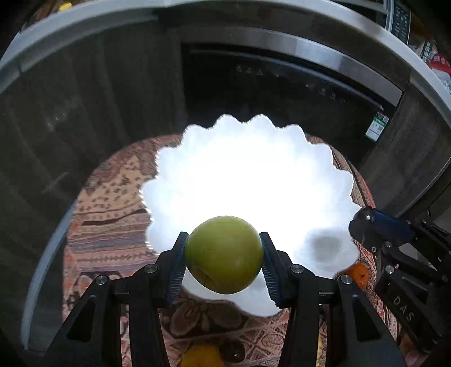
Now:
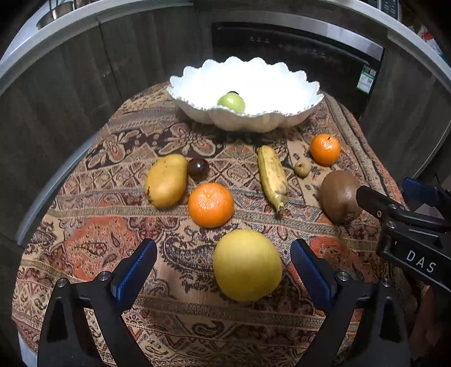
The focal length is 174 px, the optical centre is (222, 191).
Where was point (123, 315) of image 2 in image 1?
out of view
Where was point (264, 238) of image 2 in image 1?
out of view
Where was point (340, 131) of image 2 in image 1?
hidden
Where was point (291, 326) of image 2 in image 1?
out of view
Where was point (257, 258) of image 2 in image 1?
out of view
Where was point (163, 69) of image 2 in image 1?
[122, 120]
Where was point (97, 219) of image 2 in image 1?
out of view
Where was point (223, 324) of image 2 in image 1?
out of view
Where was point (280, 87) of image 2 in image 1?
[297, 170]
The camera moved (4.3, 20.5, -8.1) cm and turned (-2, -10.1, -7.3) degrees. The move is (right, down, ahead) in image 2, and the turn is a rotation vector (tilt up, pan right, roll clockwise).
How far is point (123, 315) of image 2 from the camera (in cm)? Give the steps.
Match in image 1: out of view, so can't triangulate
Estimated depth ≈ 12.2 cm
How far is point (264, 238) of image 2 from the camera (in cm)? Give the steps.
Match in image 1: out of view, so can't triangulate
Estimated depth ≈ 12.9 cm
